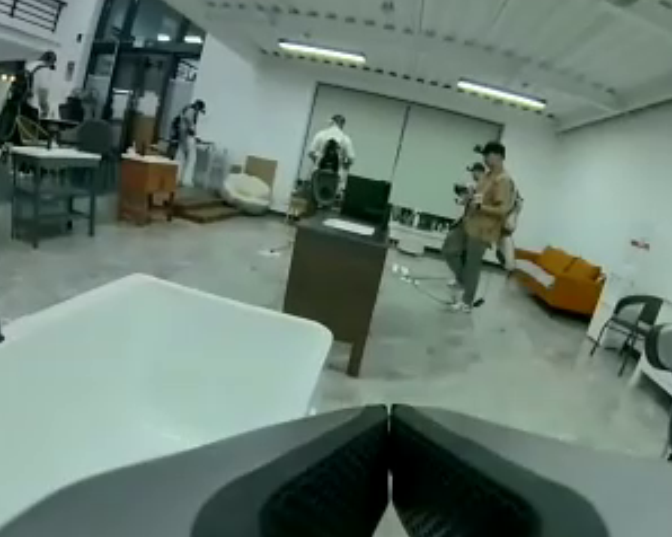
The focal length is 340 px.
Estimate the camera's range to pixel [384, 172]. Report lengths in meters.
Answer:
About 5.137 m.
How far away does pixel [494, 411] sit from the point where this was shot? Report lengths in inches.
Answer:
About 67.2 in.
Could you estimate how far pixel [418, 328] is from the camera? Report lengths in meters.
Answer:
About 2.675 m.
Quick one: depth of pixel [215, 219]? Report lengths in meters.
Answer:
About 4.936 m.
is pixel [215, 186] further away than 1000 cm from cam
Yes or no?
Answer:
No.
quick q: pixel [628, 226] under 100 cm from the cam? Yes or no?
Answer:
No.
